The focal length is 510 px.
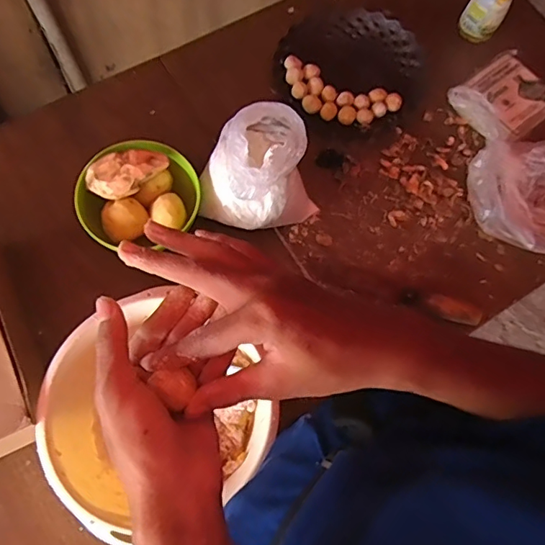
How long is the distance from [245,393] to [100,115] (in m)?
0.59

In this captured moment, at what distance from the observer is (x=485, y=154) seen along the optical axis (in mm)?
721

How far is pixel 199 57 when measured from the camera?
0.79m

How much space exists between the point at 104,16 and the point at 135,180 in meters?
0.88

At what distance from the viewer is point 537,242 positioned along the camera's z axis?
2.367 ft

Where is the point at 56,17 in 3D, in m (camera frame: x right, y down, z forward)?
(-0.499, -0.589, 1.148)

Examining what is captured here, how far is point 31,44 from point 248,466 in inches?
46.78

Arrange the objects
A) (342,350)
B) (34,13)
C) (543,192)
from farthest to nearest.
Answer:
(34,13), (543,192), (342,350)

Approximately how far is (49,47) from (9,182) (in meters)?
0.73

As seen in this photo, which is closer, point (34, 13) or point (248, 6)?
point (34, 13)

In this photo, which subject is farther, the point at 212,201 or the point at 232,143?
the point at 212,201

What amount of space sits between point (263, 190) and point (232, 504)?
34.1cm

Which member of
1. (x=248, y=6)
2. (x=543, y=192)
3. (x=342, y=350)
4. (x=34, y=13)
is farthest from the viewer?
(x=248, y=6)

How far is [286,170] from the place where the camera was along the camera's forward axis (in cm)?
60.6

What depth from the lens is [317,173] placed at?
74.4 centimetres

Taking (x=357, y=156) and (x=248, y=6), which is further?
(x=248, y=6)

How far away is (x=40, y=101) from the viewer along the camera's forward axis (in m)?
1.35

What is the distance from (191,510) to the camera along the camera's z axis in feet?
0.90

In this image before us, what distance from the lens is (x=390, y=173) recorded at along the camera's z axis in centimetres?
75.7

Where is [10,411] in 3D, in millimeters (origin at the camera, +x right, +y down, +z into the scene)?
(-268, 142, 515)

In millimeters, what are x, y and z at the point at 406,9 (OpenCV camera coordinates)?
(244, -480, 920)

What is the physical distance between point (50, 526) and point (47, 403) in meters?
0.16

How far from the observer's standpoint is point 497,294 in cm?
71.9
